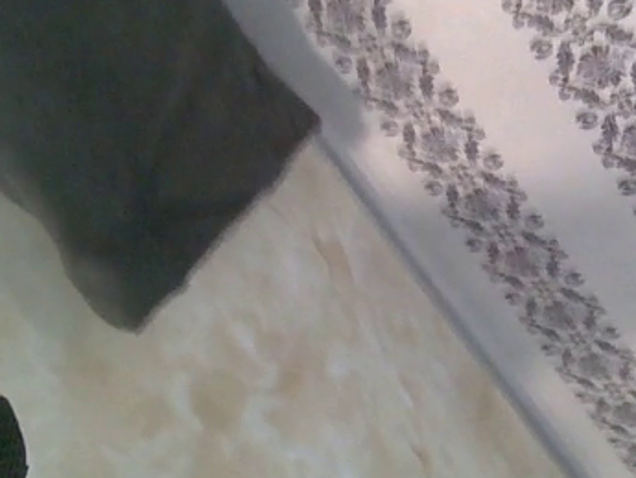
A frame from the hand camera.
If you want to line up with the t-shirt at (56, 56), is it a left or a right move?
left
Question for the scene: gripper goes 50 cm ahead in its facing direction — is the t-shirt at (56, 56) still beyond it?
nope
